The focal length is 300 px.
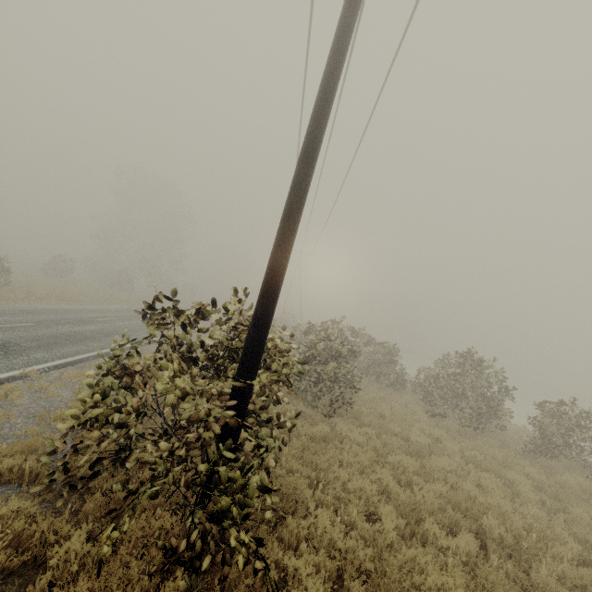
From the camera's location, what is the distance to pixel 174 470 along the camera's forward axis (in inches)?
126

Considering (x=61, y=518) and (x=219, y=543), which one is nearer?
(x=219, y=543)

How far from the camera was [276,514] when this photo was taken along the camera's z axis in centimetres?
539

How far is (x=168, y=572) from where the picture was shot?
340 cm

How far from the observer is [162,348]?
13.1 feet

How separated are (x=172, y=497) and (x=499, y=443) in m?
13.0

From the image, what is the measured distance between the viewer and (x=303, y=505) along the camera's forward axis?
18.7 feet

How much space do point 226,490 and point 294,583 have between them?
2.27 meters

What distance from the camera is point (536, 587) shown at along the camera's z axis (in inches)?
186

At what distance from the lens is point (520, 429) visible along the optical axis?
631 inches

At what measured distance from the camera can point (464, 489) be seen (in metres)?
7.25

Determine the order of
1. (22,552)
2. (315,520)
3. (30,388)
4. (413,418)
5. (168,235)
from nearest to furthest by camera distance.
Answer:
(22,552) < (315,520) < (30,388) < (413,418) < (168,235)

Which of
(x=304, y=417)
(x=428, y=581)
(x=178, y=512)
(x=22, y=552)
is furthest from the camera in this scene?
(x=304, y=417)

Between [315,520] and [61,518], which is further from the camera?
[315,520]

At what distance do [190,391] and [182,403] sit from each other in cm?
21

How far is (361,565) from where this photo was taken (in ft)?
14.4

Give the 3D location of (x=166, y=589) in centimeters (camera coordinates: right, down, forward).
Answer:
(-134, 303, 305)

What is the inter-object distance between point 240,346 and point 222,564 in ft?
8.03

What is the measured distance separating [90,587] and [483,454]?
11734mm

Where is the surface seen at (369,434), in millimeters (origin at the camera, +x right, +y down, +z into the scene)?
(2368, 4453, 9531)

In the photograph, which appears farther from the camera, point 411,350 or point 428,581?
point 411,350
